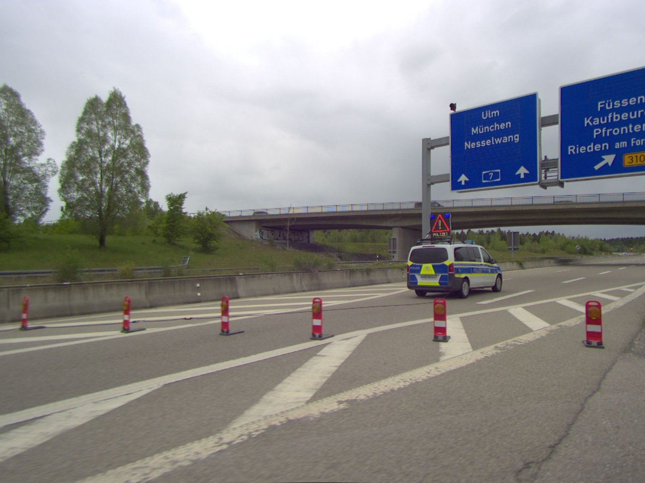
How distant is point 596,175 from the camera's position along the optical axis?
20.7 meters

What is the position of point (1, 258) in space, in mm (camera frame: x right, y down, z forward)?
(-22260, 1132, 27557)

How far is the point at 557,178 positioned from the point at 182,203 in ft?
131

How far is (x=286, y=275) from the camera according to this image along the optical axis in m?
17.3

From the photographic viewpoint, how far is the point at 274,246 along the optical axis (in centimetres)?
6467

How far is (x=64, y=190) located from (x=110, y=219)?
4150mm

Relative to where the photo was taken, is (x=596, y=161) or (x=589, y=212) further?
(x=589, y=212)

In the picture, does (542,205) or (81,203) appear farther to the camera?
(542,205)

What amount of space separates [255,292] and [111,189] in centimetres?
2594

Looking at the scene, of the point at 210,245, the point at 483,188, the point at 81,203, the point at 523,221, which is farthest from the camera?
the point at 523,221

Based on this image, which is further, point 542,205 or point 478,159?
point 542,205

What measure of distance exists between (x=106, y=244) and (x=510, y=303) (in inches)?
1464

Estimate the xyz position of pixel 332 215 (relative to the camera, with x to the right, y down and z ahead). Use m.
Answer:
(1.58, -3.94, 62.70)

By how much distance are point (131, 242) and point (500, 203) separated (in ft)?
153

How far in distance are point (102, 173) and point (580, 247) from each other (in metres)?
74.1

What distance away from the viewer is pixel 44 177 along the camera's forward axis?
3557cm

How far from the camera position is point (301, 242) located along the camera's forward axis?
76.8 meters

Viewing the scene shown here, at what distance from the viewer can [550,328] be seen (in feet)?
26.3

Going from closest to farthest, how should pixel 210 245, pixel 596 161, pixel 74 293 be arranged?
pixel 74 293 < pixel 596 161 < pixel 210 245

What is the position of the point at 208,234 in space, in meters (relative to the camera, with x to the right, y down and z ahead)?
(-13.84, -0.74, 48.11)

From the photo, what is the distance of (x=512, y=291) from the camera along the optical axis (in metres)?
16.4

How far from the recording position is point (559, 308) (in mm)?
11019

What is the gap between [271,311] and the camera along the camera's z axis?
11021 mm
